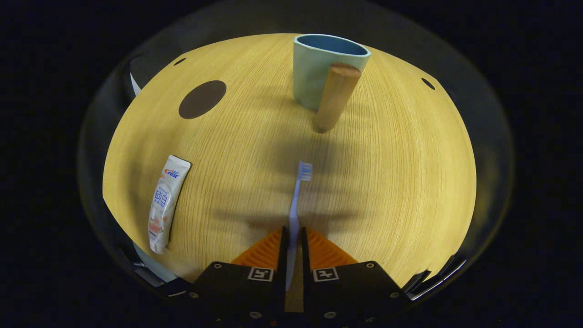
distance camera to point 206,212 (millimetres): 123
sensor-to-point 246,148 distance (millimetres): 138
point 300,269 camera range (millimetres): 110
